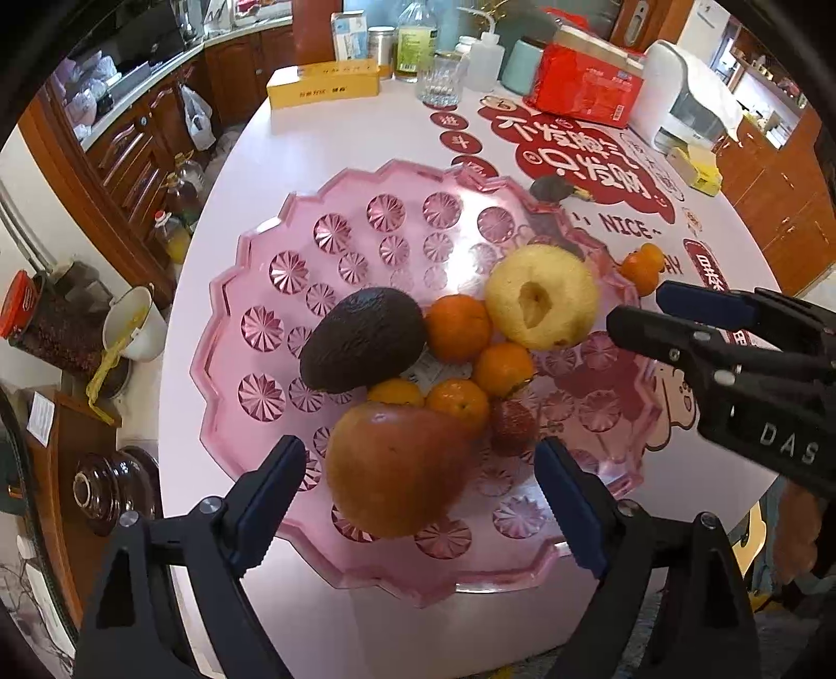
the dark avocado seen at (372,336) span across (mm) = 74
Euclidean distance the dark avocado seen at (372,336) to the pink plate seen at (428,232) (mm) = 108
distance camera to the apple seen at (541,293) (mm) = 170
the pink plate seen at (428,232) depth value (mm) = 235
